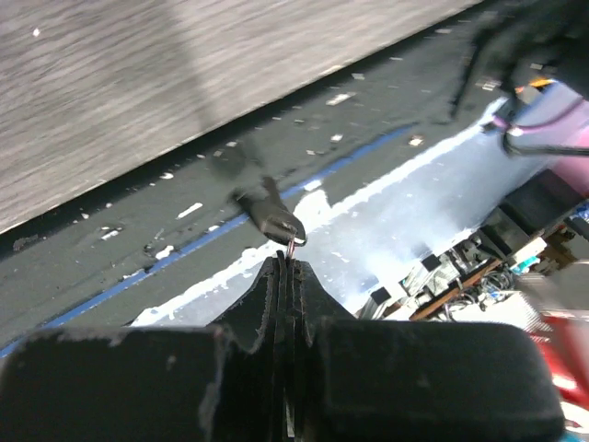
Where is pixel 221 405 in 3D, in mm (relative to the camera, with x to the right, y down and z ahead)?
(-7, 16, 32)

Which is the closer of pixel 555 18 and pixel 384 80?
pixel 384 80

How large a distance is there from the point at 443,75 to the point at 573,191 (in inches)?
21.09

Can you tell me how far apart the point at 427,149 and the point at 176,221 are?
19.5 centimetres

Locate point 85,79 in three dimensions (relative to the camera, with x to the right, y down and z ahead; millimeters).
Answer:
(-63, -43, 107)

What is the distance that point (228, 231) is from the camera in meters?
0.212

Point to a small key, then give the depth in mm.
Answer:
[294,241], 164 mm

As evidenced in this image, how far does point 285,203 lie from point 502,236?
1.906 ft

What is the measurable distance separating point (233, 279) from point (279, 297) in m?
0.177

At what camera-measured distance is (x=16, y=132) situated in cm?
10.8

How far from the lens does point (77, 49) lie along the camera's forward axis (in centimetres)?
10.0

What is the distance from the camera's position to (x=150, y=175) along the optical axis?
6.03 inches

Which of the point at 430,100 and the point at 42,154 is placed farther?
the point at 430,100

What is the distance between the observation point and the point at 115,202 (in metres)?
0.151

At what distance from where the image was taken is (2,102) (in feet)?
0.328

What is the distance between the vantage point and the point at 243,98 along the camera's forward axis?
0.146m

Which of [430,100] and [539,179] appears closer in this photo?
[430,100]

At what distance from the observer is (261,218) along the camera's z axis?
171mm
